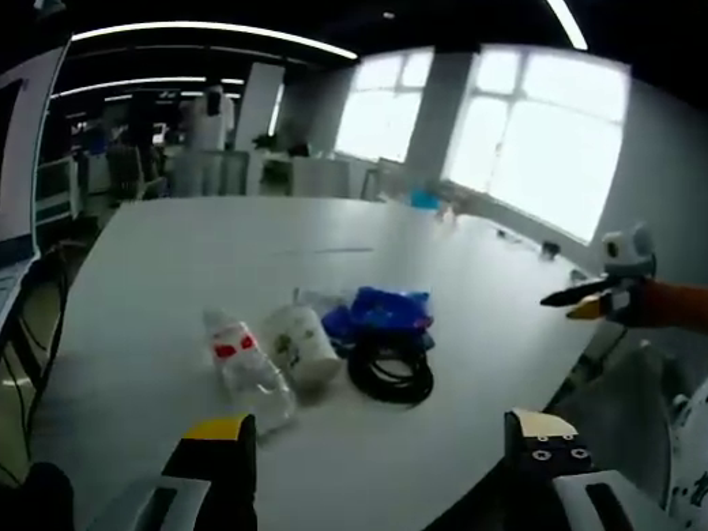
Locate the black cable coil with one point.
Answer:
(391, 368)

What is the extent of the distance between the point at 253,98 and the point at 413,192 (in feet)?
14.711

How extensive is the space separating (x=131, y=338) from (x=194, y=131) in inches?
98.18

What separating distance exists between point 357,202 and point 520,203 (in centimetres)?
180.6

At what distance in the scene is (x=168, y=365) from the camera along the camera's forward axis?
0.280 meters

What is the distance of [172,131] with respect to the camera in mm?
2528

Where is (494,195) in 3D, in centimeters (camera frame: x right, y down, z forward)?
(135.4, -71.4, 253.4)

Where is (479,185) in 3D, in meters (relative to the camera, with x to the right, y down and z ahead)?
(1.252, -0.831, 2.659)

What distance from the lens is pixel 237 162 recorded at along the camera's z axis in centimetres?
146.3

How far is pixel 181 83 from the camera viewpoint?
411.6 centimetres

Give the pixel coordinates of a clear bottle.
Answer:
[247, 365]

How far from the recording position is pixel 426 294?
472mm

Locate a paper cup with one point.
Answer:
[301,345]

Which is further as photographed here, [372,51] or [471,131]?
[372,51]

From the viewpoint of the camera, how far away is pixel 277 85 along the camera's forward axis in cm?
492.7

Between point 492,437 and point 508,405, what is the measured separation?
0.075 metres

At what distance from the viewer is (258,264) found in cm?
56.7

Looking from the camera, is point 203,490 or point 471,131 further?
point 471,131

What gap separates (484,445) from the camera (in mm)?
259

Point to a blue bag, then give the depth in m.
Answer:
(385, 313), 0.439 m

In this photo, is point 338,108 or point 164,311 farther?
point 338,108
